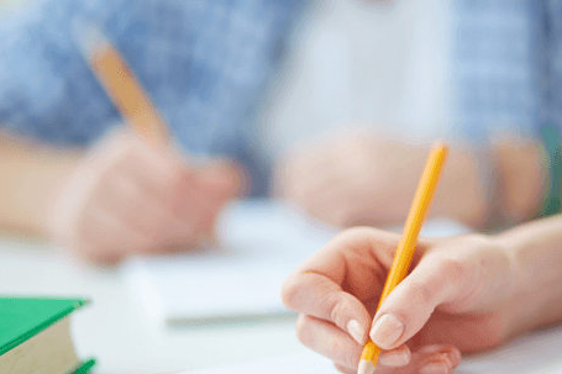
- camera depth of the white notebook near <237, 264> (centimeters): 49.1
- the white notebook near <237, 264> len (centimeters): 19.8
